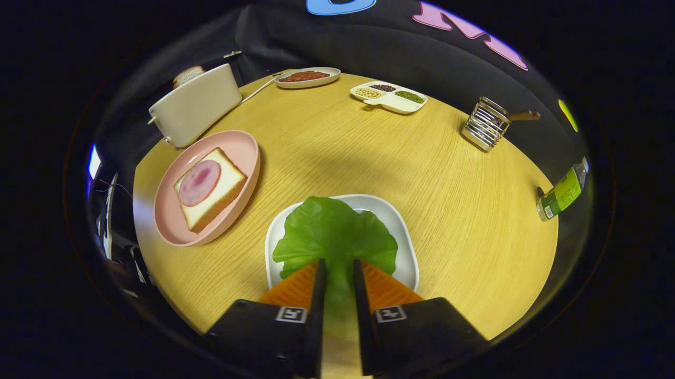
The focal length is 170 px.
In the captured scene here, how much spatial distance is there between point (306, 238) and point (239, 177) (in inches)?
4.84

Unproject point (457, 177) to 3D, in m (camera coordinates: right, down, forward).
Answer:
(0.169, -0.033, 0.212)

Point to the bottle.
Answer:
(563,192)

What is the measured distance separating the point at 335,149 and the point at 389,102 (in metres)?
0.183

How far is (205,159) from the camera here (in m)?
0.198

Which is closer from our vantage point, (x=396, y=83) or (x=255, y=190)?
(x=255, y=190)

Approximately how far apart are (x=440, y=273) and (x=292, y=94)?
0.523 m

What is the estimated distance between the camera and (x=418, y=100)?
304 millimetres

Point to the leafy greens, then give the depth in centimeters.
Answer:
[335, 234], 15.7 centimeters

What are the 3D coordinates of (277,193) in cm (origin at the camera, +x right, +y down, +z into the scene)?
(-8.5, -0.4, 21.6)

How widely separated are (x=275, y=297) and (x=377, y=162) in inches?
8.57

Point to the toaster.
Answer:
[196,106]

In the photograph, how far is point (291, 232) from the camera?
161 mm

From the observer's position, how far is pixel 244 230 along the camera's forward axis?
0.187 m

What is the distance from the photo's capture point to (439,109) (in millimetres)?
308

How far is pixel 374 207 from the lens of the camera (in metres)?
0.195

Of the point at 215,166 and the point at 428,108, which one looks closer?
the point at 215,166

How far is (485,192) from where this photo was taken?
7.70 inches

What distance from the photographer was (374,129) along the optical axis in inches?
10.72

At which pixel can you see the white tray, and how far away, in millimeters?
[407, 242], 168 millimeters

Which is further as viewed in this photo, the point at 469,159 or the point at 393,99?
the point at 393,99
